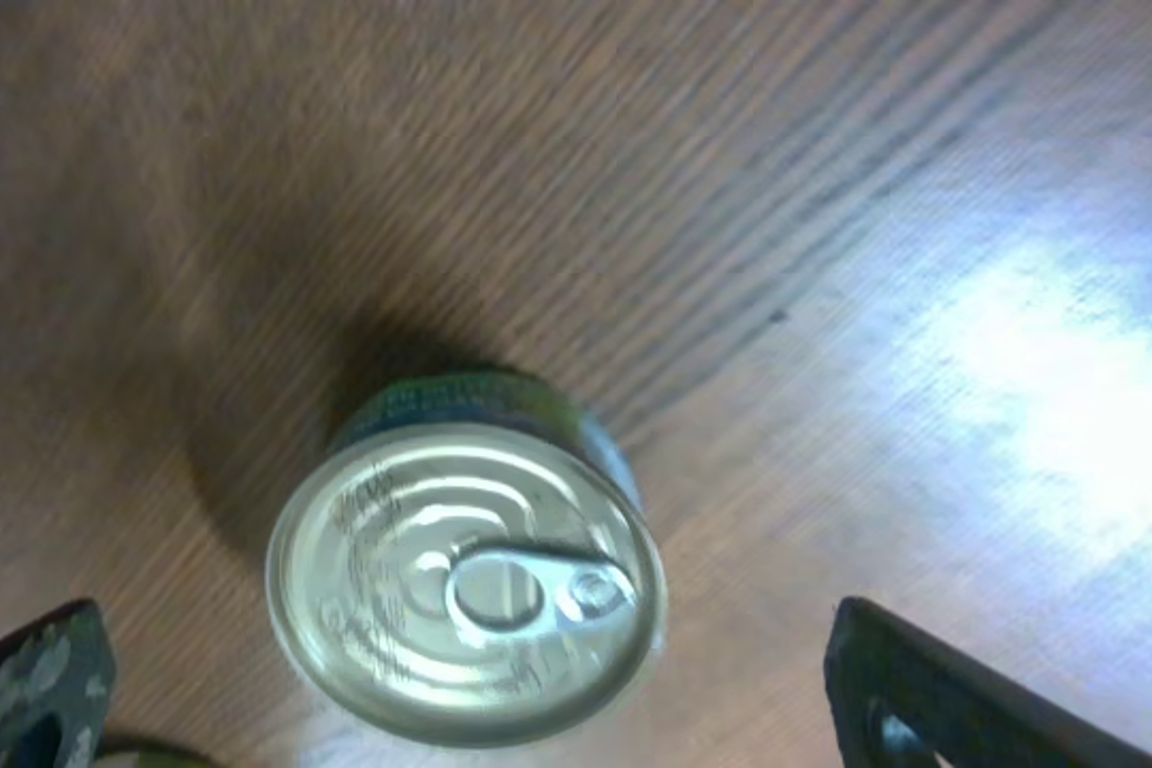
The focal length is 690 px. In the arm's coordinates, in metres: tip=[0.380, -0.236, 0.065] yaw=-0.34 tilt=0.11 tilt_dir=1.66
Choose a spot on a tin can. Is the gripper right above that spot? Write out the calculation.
Tin can: at (468, 577)
Where the gripper would land: (482, 510)
Gap right in the picture ≈ -0.003 m
Gap up in the picture ≈ -0.015 m
Picture right, in the arm's axes = (cos(yaw), sin(yaw)) = (cos(-0.34), sin(-0.34)) = (0.943, -0.333)
Picture up, in the arm's axes = (-sin(yaw), cos(yaw)) = (0.333, 0.943)
Move = gap right × picture right + gap up × picture up = -0.003 × (0.943, -0.333) + (-0.015) × (0.333, 0.943) = (-0.008, -0.013) m
New position = tip + move = (0.380, -0.236) + (-0.008, -0.013) = (0.372, -0.249) m
Length of the move = √((-0.008)² + (-0.013)²) = 0.015 m
Lined up (within 0.02 m)? 0.015 < 0.02, so yes
